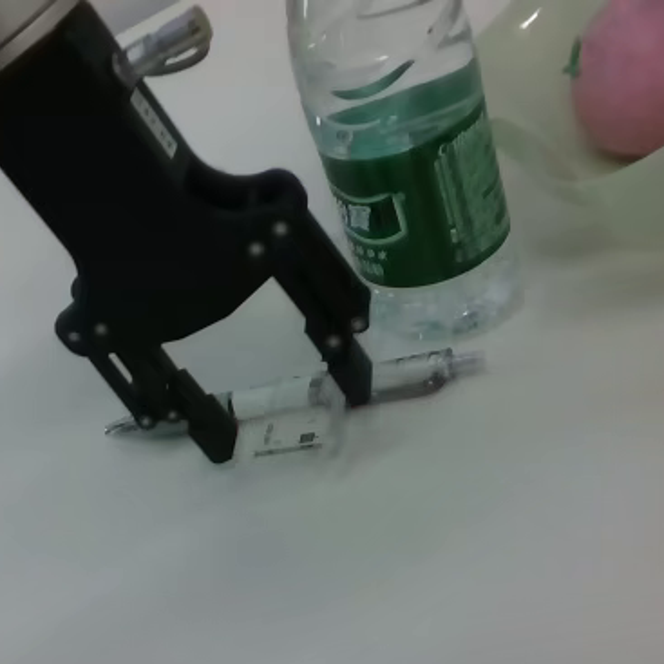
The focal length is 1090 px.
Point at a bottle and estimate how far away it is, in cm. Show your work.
Pixel: (386, 67)
Edge pixels: (328, 178), (493, 145)
Size in the image = √((493 − 328)² + (178 − 145)²) = 168 px
Physical size ≈ 5.7 cm
Distance from the camera = focal length × physical size ÷ size in the image = 1090 × 5.7 ÷ 168 = 37.0 cm
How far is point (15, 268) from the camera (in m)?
0.591
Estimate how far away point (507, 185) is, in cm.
48.5
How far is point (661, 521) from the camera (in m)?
0.321
